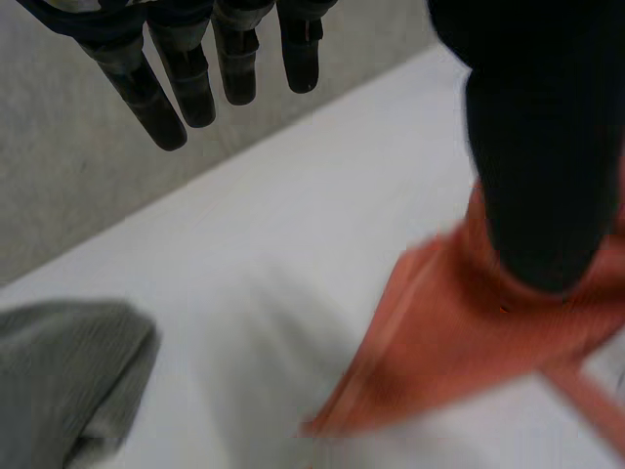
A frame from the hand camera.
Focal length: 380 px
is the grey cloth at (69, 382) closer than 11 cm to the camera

No.

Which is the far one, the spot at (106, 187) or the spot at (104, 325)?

spot at (106, 187)

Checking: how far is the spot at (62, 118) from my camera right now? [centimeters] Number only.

52.8

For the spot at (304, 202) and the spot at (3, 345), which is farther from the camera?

spot at (304, 202)

